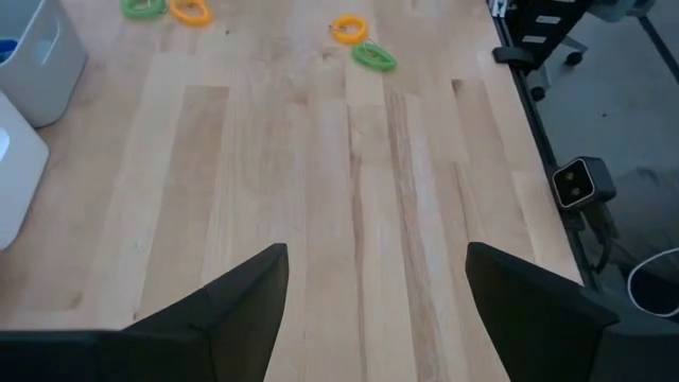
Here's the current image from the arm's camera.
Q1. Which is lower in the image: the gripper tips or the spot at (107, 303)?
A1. In the image, the spot at (107, 303) appears lower than the gripper tips.

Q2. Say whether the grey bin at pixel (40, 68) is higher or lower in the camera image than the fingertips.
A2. The grey bin at pixel (40, 68) is higher in the camera image.

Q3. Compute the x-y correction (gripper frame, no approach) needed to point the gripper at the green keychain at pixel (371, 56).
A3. Move 1.1 inches right and 2.8 inches up.

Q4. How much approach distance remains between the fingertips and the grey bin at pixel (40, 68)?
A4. About 9.6 inches along the axis.

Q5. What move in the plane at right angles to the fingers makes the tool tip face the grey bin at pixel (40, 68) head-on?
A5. Roughly 11.6 inches left and 2.3 inches up.

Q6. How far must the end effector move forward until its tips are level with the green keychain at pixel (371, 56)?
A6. About 15.1 inches, forward only.

